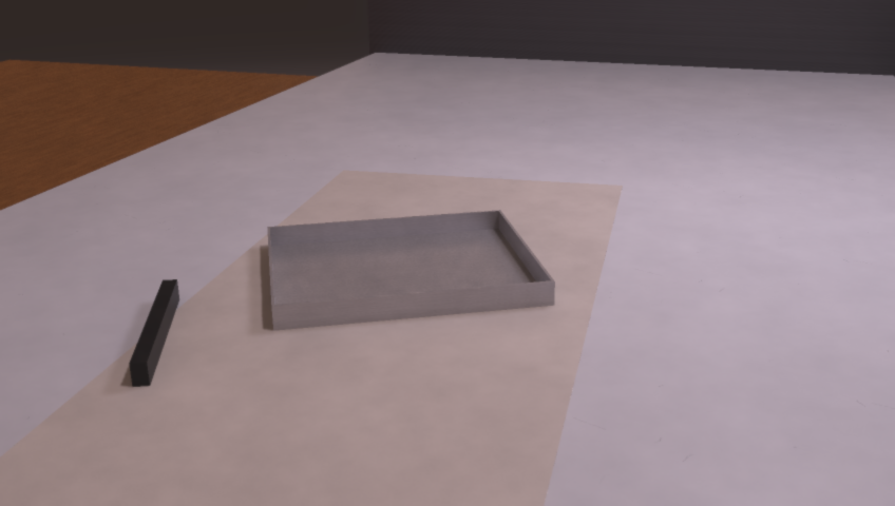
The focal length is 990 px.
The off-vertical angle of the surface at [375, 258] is 90 deg.
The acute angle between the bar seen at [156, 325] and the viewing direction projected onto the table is 6 deg.
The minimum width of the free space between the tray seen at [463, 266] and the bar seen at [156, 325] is 67 mm.
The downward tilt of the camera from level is 21 deg.
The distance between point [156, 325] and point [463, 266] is 247 mm.
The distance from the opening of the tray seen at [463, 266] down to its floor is 17 mm.
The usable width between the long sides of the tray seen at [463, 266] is 163 mm.
